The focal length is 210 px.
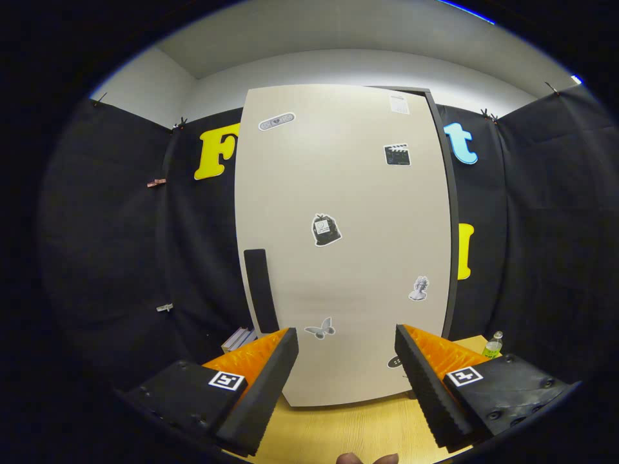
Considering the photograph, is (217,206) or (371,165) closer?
(371,165)

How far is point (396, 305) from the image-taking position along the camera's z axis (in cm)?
31.7

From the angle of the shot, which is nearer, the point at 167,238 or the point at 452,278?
the point at 452,278

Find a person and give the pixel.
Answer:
(347, 460)

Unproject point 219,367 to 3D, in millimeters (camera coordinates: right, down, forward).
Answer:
(-52, 79, 82)

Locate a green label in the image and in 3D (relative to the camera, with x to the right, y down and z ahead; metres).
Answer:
(493, 345), at (0.549, 0.407, 0.367)

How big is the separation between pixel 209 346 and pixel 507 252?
1666 mm

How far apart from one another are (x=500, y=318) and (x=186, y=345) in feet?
5.561

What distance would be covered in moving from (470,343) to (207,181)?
4.630 feet

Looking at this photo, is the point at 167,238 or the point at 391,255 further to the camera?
the point at 167,238

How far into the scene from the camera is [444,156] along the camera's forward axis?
0.291 metres

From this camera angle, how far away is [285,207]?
323 millimetres

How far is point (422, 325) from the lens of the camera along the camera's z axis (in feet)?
1.023

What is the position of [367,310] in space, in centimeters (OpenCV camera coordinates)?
(9.4, 15.3, 32.3)

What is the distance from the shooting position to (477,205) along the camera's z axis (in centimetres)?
73.0

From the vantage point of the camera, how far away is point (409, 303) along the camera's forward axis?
0.315 m

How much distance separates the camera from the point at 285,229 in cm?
32.4

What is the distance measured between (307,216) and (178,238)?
86.4 cm

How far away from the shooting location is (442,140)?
0.952ft

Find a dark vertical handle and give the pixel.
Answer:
(261, 290)

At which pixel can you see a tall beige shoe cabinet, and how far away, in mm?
[343, 258], 322 mm

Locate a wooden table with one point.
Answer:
[340, 432]
